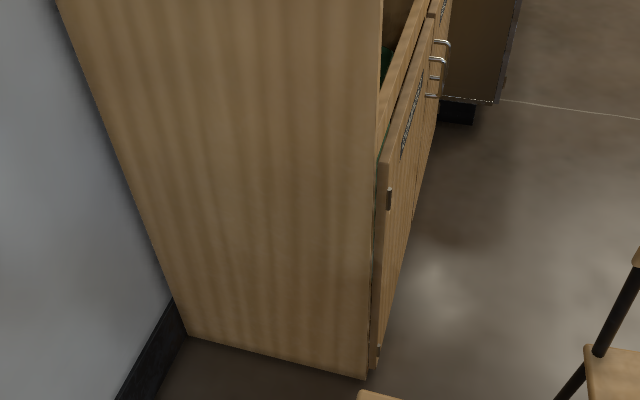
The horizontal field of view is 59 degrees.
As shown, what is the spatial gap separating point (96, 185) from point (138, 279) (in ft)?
0.966

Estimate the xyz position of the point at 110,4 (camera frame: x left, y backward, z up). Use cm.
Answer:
(30.7, -82.6, 28.7)

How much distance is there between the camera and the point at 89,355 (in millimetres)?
1134

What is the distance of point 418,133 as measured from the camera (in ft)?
4.529

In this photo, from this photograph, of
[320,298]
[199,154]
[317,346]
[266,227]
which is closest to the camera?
[199,154]

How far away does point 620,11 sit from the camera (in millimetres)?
2673

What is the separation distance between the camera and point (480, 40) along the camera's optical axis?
1876 millimetres

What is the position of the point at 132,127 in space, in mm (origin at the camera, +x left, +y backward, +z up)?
(334, -1005, 129)

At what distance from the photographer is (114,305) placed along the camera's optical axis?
119.0 cm

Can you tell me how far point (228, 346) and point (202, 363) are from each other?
0.080 m

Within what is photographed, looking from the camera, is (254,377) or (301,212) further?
(254,377)

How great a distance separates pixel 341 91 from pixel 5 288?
60.3 centimetres

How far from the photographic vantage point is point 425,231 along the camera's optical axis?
5.823 ft

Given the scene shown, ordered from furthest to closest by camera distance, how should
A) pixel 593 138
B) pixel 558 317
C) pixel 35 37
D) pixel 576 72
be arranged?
1. pixel 576 72
2. pixel 593 138
3. pixel 558 317
4. pixel 35 37

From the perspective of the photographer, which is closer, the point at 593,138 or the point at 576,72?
the point at 593,138

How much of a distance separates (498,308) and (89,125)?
115.5 centimetres

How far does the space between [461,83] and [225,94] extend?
132.5cm

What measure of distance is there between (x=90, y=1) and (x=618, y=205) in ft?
5.455

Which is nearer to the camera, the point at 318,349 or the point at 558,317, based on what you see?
the point at 318,349

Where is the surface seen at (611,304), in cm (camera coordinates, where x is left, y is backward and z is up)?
(-80.9, -156.4, -29.0)

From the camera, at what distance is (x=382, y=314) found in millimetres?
1317

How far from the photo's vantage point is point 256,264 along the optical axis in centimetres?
120.2

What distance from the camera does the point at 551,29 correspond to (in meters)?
2.585
